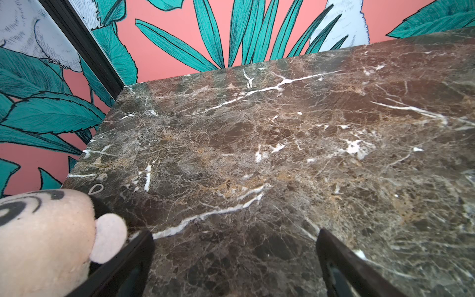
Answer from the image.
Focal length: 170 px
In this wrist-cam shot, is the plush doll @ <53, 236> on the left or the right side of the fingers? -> My answer: left.
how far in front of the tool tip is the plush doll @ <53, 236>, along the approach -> 15 mm forward.
